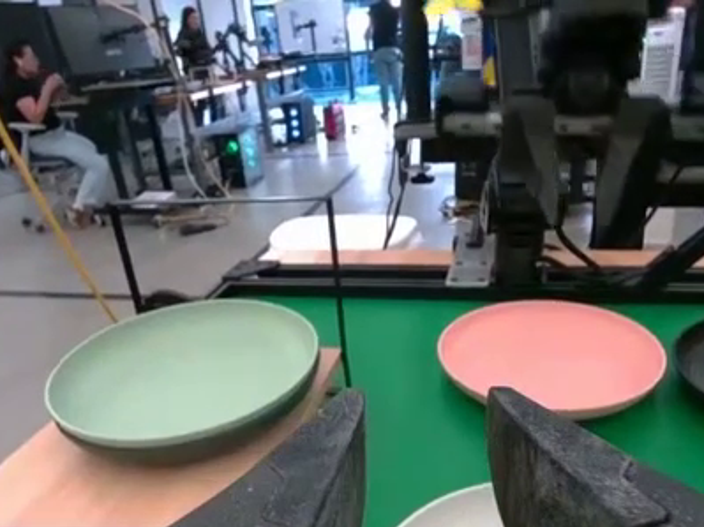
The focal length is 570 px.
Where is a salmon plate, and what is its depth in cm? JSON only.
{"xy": [551, 355], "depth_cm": 52.7}
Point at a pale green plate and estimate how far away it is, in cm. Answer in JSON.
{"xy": [180, 374], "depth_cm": 45.1}
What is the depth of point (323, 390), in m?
0.461
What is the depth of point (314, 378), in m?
0.431
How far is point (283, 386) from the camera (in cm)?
42.5
